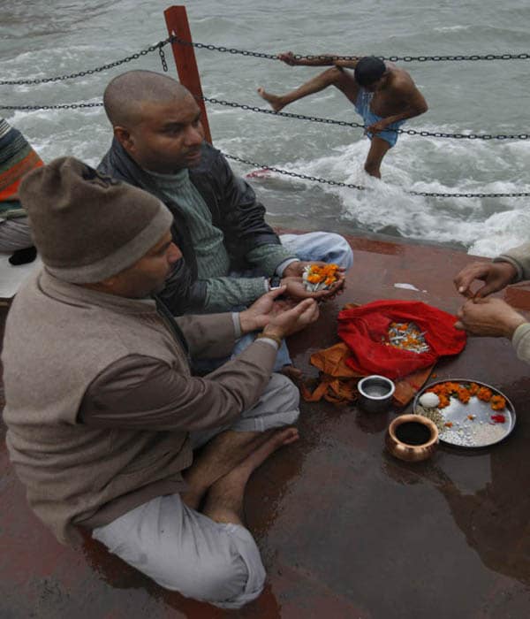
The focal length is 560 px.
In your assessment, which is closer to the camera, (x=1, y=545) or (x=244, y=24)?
(x=1, y=545)

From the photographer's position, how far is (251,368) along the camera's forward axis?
94.7 inches

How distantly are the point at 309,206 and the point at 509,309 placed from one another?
195 inches

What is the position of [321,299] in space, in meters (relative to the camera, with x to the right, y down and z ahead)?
(0.33, -0.06, 3.25)

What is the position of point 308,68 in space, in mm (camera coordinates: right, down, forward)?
(1020, -5616, 12984)

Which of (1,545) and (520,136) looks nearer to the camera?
(1,545)

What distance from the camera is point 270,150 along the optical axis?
969cm

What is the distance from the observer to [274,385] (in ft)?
9.11

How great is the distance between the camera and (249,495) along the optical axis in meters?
2.65

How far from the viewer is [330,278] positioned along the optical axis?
3270 millimetres

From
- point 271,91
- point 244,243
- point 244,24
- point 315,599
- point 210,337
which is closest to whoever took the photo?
point 315,599

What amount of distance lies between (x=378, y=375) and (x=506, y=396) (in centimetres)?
67

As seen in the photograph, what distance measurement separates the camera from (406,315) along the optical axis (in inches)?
135

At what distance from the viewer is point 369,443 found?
2.84 metres

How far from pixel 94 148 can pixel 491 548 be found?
9.77m

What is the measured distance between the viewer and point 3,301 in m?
3.87

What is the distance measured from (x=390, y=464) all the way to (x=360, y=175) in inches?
236

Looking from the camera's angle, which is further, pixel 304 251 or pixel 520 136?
pixel 520 136

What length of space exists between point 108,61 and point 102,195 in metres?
14.7

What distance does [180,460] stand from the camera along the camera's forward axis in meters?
2.25

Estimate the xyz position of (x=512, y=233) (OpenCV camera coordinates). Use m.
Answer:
(3.05, -0.94, 6.84)

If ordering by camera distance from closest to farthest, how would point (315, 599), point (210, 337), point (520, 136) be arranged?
point (315, 599) < point (210, 337) < point (520, 136)

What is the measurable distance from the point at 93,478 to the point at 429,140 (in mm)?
9103
